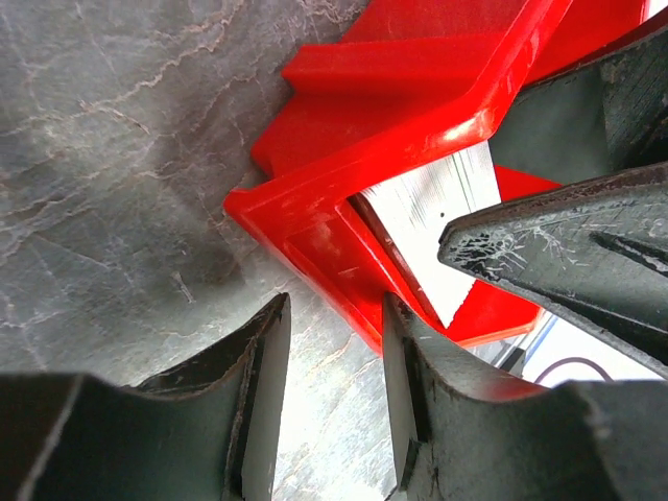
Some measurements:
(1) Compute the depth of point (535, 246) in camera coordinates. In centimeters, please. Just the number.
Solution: 9.8
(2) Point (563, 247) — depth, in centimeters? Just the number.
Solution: 9.6
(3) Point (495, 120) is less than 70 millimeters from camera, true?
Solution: no
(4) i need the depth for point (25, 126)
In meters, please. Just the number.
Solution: 0.092
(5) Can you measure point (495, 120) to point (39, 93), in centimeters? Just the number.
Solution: 10.2
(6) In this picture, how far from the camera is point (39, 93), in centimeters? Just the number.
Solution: 9.2
